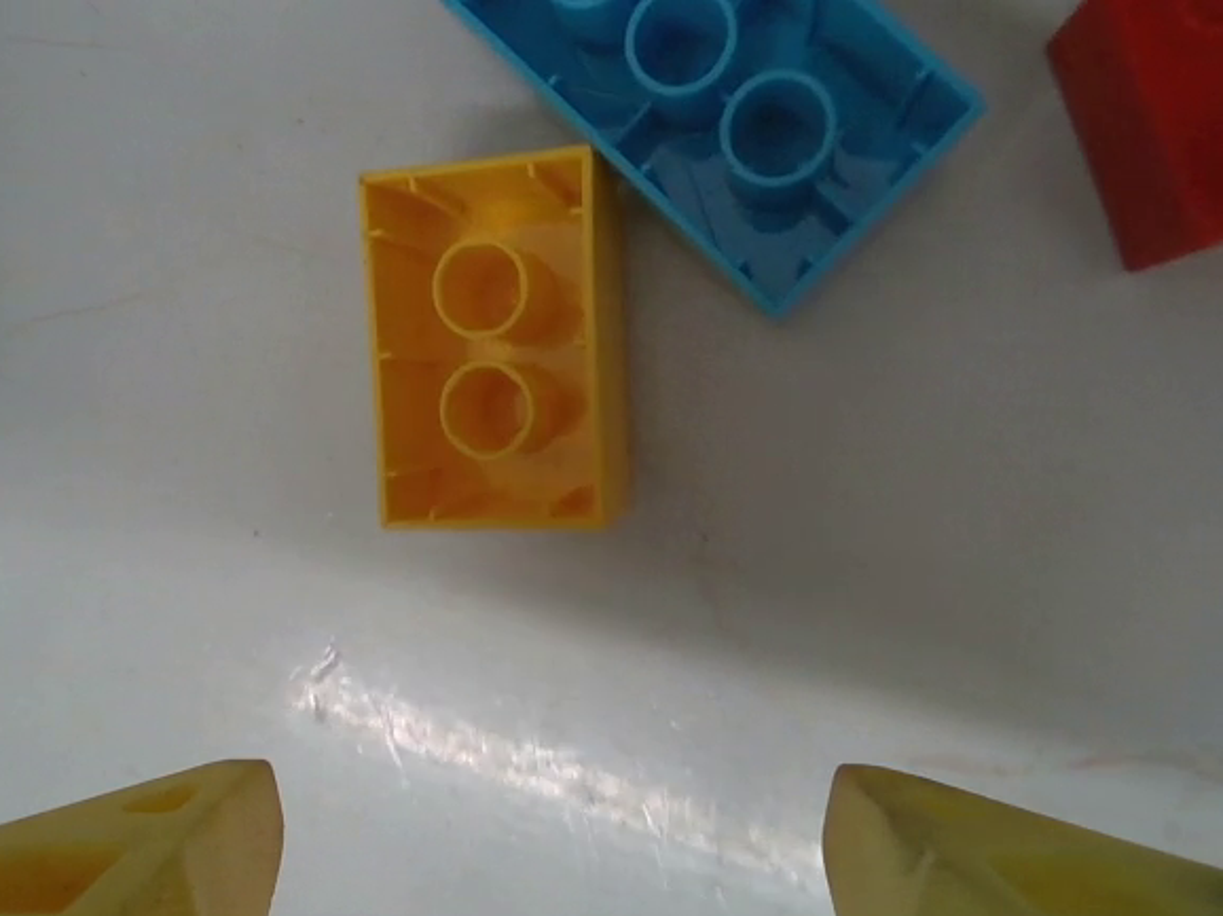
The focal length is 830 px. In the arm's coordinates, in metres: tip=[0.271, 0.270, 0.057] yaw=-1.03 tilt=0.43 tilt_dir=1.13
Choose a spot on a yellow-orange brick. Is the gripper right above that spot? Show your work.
Yellow-orange brick: at (494, 400)
Going straight down, the gripper lands at: (616, 689)
Error right in the picture ≈ -0.015 m
Error up in the picture ≈ 0.045 m
Picture right, in the arm's axes = (cos(yaw), sin(yaw)) = (cos(-1.03), sin(-1.03)) = (0.515, -0.857)
Picture up, in the arm's axes = (-sin(yaw), cos(yaw)) = (0.857, 0.515)
Move = error right × picture right + error up × picture up = -0.015 × (0.515, -0.857) + 0.045 × (0.857, 0.515) = (0.031, 0.036) m
New position = tip + move = (0.271, 0.270) + (0.031, 0.036) = (0.302, 0.306) m
Length of the move = √(0.031² + 0.036²) = 0.048 m
Lined up (within 0.02 m)? 0.048 ≥ 0.02, so no
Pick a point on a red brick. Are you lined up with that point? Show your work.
Red brick: at (1143, 127)
Going straight down, the gripper lands at: (616, 689)
Error right in the picture ≈ 0.062 m
Error up in the picture ≈ 0.076 m
Picture right, in the arm's axes = (cos(yaw), sin(yaw)) = (cos(-1.03), sin(-1.03)) = (0.515, -0.857)
Picture up, in the arm's axes = (-sin(yaw), cos(yaw)) = (0.857, 0.515)
Move = error right × picture right + error up × picture up = 0.062 × (0.515, -0.857) + 0.076 × (0.857, 0.515) = (0.097, -0.014) m
New position = tip + move = (0.271, 0.270) + (0.097, -0.014) = (0.368, 0.256) m
Length of the move = √(0.097² + (-0.014)²) = 0.098 m
Lined up (within 0.02 m)? 0.098 ≥ 0.02, so no
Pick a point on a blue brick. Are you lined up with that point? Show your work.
Blue brick: at (716, 108)
Going straight down, the gripper lands at: (616, 689)
Error right in the picture ≈ 0.014 m
Error up in the picture ≈ 0.082 m
Picture right, in the arm's axes = (cos(yaw), sin(yaw)) = (cos(-1.03), sin(-1.03)) = (0.515, -0.857)
Picture up, in the arm's axes = (-sin(yaw), cos(yaw)) = (0.857, 0.515)
Move = error right × picture right + error up × picture up = 0.014 × (0.515, -0.857) + 0.082 × (0.857, 0.515) = (0.077, 0.030) m
New position = tip + move = (0.271, 0.270) + (0.077, 0.030) = (0.348, 0.300) m
Length of the move = √(0.077² + 0.030²) = 0.083 m
Lined up (within 0.02 m)? 0.083 ≥ 0.02, so no
